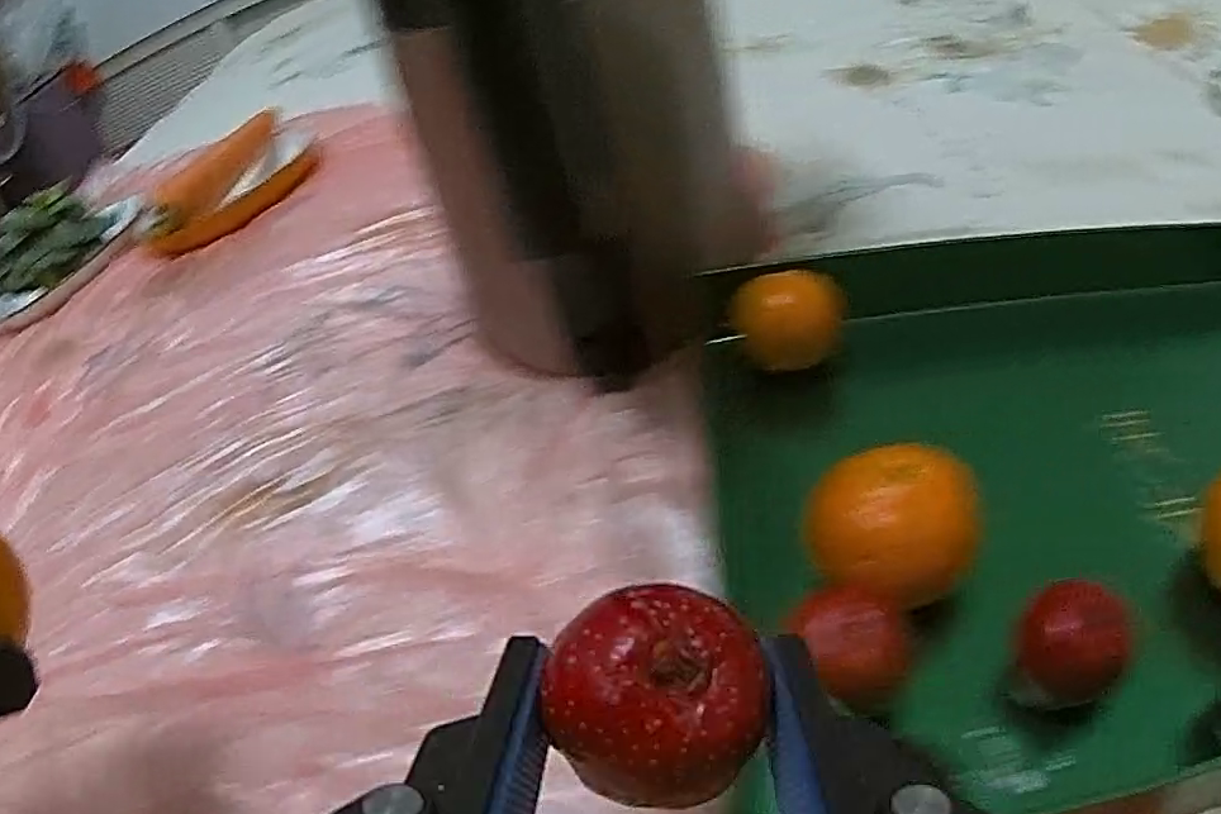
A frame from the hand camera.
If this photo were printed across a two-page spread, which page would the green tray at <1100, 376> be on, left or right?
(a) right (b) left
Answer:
a
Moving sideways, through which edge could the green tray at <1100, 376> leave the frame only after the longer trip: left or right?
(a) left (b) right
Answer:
a
